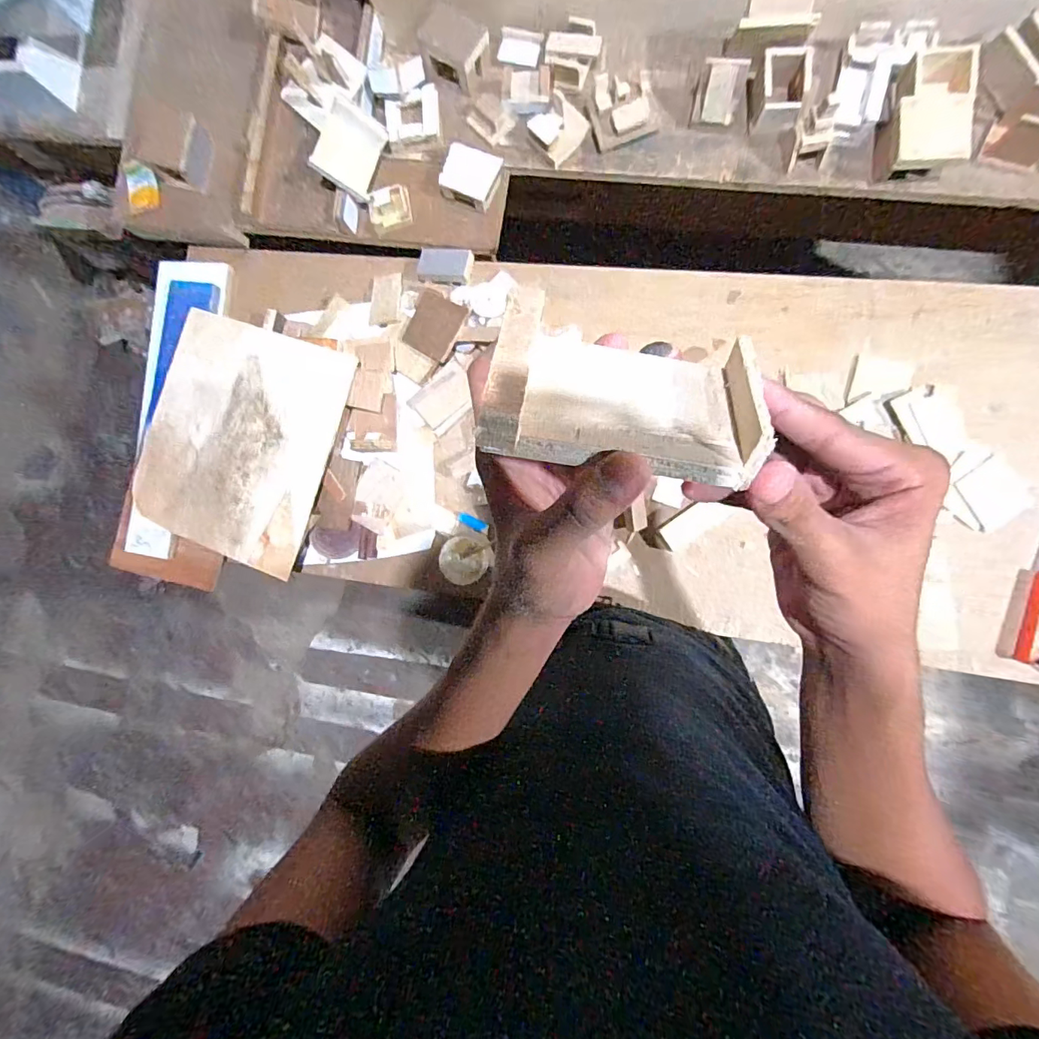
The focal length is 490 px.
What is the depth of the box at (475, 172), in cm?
73.4
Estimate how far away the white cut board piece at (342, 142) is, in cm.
72.8
